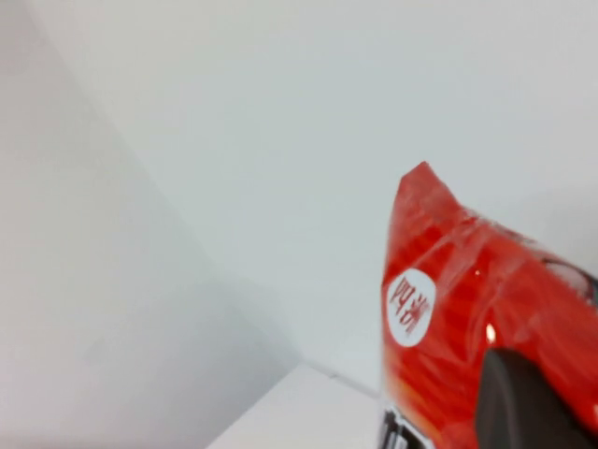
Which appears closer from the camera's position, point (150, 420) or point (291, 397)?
point (291, 397)

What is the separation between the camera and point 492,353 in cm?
11.1

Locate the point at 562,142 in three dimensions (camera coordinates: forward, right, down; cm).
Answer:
(33.6, 15.6, -5.6)

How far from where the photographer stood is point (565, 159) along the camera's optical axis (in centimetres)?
34.1

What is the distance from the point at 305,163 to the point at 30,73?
77.2cm

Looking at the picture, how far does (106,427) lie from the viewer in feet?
3.982

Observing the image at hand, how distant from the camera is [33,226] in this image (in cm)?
117.0

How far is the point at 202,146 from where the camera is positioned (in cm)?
81.1

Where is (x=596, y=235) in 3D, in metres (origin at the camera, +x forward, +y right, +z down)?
(0.357, 0.187, -0.001)

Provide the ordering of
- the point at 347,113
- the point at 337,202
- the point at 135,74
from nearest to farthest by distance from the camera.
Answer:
1. the point at 347,113
2. the point at 337,202
3. the point at 135,74

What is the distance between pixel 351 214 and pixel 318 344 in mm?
401

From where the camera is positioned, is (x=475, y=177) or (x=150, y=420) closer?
(x=475, y=177)

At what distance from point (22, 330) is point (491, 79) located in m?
1.096

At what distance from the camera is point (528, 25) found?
1.017 ft

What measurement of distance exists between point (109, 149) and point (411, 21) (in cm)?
96.2

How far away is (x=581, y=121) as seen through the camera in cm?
31.7

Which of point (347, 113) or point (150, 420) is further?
point (150, 420)

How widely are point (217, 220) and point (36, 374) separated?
54.7 cm

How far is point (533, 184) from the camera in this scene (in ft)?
1.218

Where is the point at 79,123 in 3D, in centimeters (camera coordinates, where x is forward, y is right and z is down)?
(117.4, -44.5, -23.3)

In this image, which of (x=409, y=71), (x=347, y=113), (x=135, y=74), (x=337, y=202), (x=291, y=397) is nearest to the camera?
(x=409, y=71)

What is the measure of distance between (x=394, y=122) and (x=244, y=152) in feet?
0.989

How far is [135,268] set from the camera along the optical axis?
1246mm
